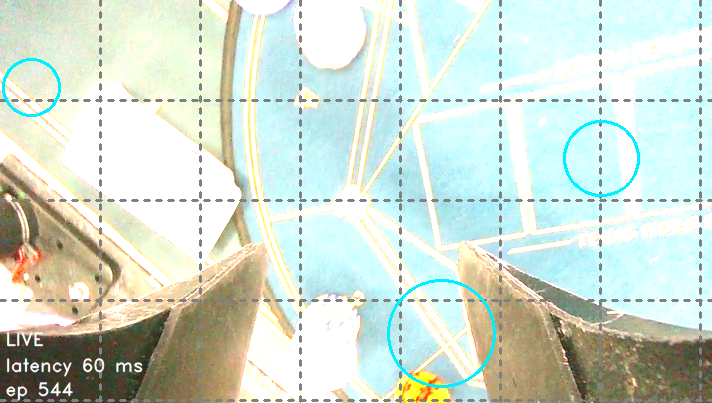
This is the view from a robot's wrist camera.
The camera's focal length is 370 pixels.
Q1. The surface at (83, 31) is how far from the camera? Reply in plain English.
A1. I'd estimate 0.262 metres.

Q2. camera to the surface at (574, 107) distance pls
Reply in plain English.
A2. About 0.223 metres from the camera.

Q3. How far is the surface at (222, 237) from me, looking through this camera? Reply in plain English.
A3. The camera is 0.279 metres from the surface at (222, 237).

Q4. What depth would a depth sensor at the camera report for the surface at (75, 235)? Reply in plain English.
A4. Looks like 0.292 metres.

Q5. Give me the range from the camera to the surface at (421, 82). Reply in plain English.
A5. Roughly 0.233 metres.

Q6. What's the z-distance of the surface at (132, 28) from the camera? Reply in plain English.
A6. Roughly 0.256 metres.

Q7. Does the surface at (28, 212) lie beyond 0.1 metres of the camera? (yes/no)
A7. yes

